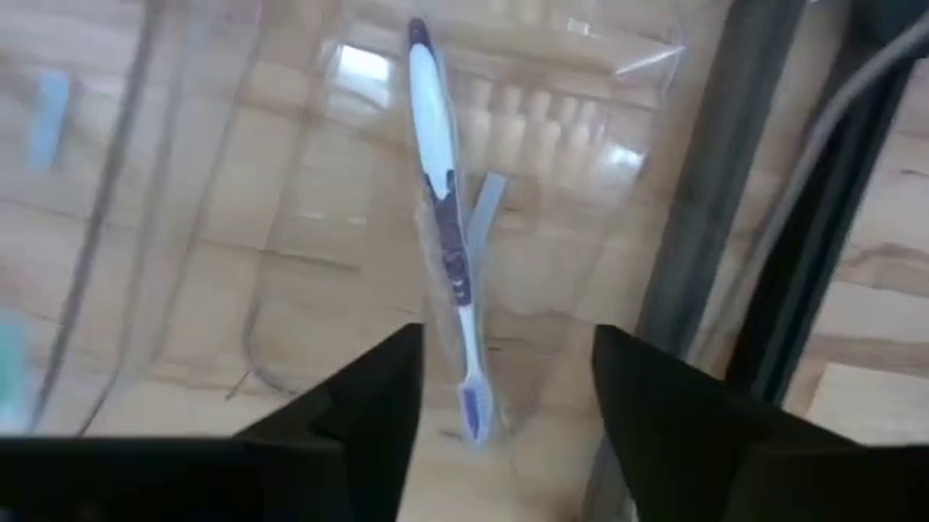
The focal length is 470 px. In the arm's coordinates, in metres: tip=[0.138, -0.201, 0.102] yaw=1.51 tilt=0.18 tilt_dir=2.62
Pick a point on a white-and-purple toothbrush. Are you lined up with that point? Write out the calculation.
White-and-purple toothbrush: pixel (442, 218)
Where the gripper would land: (470, 257)
Gap right in the image ≈ -0.012 m
Gap up in the image ≈ 0.018 m
Image right, in the arm's axes = (cos(yaw), sin(yaw)) = (cos(1.51), sin(1.51)) = (0.061, 0.998)
Image up, in the arm's axes = (-sin(yaw), cos(yaw)) = (-0.998, 0.061)
Move = gap right · image right + gap up · image up = -0.012 · (0.061, 0.998) + 0.018 · (-0.998, 0.061) = (-0.019, -0.011) m
Target = tip + move = (0.138, -0.201) + (-0.019, -0.011) = (0.119, -0.212) m
Length of the move = √((-0.019)² + (-0.011)²) = 0.022 m
Lined up (within 0.02 m)? 0.022 ≥ 0.02, so no
